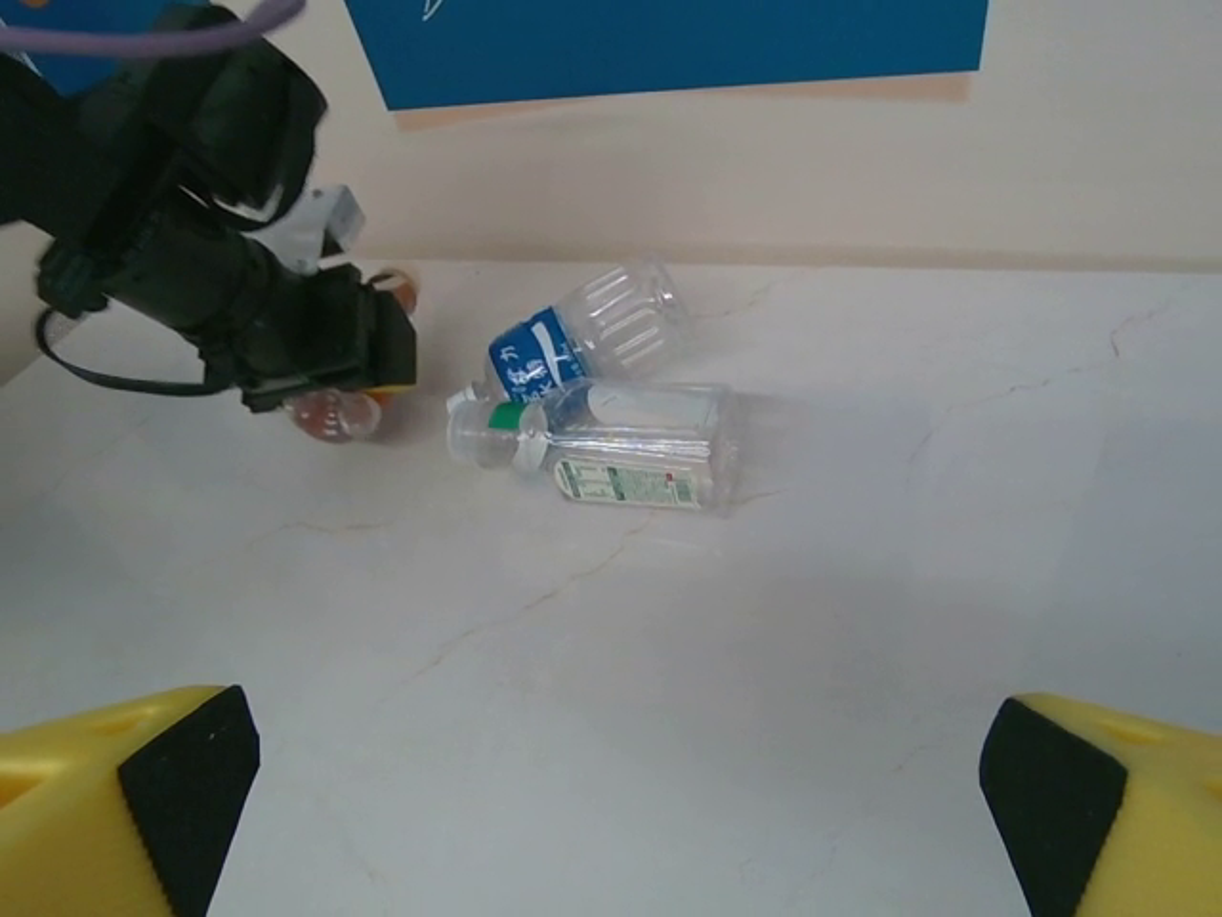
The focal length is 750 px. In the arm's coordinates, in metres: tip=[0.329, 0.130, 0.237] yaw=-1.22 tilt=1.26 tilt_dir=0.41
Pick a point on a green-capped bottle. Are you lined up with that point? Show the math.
Green-capped bottle: pixel (640, 446)
Spot straight below the gripper: below the image
Offset right in the image ≈ -0.019 m
Offset up in the image ≈ 0.233 m
Image right, in the arm's axes = (cos(yaw), sin(yaw)) = (cos(-1.22), sin(-1.22)) = (0.344, -0.939)
Image up, in the arm's axes = (-sin(yaw), cos(yaw)) = (0.939, 0.344)
Move = offset right × image right + offset up × image up = -0.019 × (0.344, -0.939) + 0.233 × (0.939, 0.344) = (0.212, 0.098) m
Goal = tip + move = (0.329, 0.130) + (0.212, 0.098) = (0.541, 0.228) m
Length of the move = √(0.212² + 0.098²) = 0.234 m
Lined up (within 0.02 m)? 0.234 ≥ 0.02, so no
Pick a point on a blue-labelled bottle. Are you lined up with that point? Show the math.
Blue-labelled bottle: pixel (583, 331)
Spot straight below the gripper: below the image
Offset right in the image ≈ -0.049 m
Offset up in the image ≈ 0.325 m
Image right, in the arm's axes = (cos(yaw), sin(yaw)) = (cos(-1.22), sin(-1.22)) = (0.344, -0.939)
Image up, in the arm's axes = (-sin(yaw), cos(yaw)) = (0.939, 0.344)
Move = offset right × image right + offset up × image up = -0.049 × (0.344, -0.939) + 0.325 × (0.939, 0.344) = (0.288, 0.158) m
Goal = tip + move = (0.329, 0.130) + (0.288, 0.158) = (0.617, 0.288) m
Length of the move = √(0.288² + 0.158²) = 0.328 m
Lined up (within 0.02 m)? 0.328 ≥ 0.02, so no
